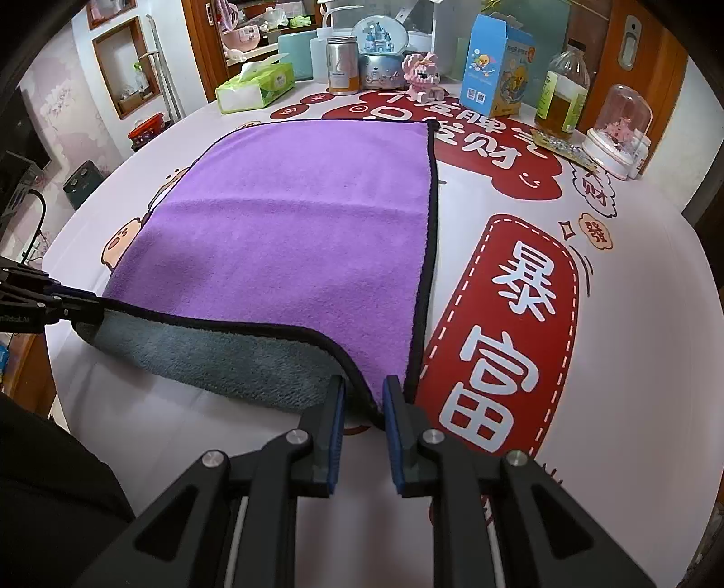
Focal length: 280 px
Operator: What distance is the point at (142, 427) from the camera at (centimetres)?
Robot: Around 13.2 cm.
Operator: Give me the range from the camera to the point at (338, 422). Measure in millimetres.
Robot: That's 85 mm.
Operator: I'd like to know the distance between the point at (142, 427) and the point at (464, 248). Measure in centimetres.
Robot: About 26.7 cm, straight-line.
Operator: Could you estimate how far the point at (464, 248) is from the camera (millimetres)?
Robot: The camera is 193 mm from the point at (464, 248).
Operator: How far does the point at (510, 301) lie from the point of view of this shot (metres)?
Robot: It's about 0.172 m away.
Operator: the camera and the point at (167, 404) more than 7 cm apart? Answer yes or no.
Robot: yes
